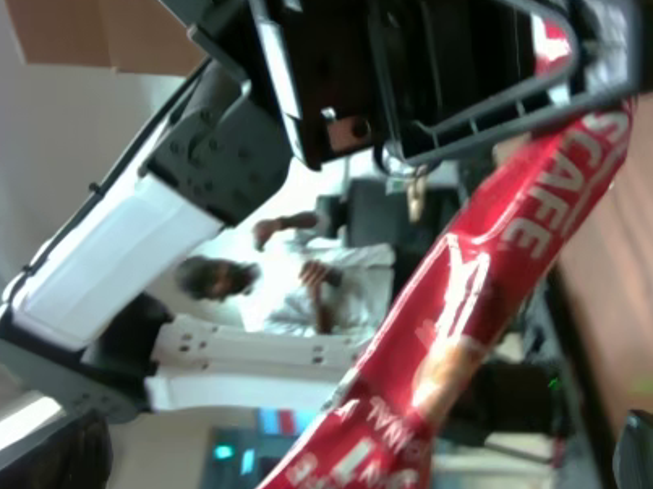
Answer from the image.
Q1. Which one is closer up, point column 208, row 457 or point column 0, row 175?
[a] point column 208, row 457
[b] point column 0, row 175
A1. [b]

Q2. dist point column 0, row 175 to point column 81, row 433?
[a] 304 centimetres
[b] 149 centimetres
[c] 619 centimetres
A2. [a]

Q3. Point column 208, row 470 is how far from the camera?
[a] 93 centimetres
[b] 335 centimetres
[c] 177 centimetres
[d] 49 centimetres
A3. [b]

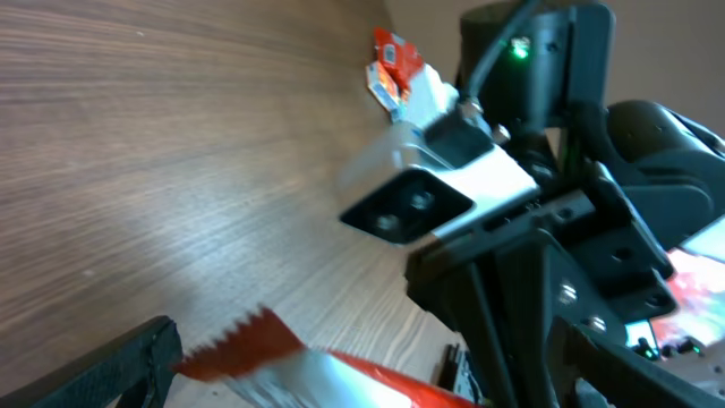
Q4. Which one is closer up, point column 587, row 133 or point column 116, row 126?
[a] point column 587, row 133
[b] point column 116, row 126
A4. [a]

Q5. dist point column 587, row 133 to point column 312, row 107?
[a] 12 centimetres
[b] 51 centimetres
[c] 31 centimetres
[d] 19 centimetres
A5. [c]

Q6. Point column 221, row 207 is how far from the camera?
[a] 59 centimetres
[b] 28 centimetres
A6. [b]

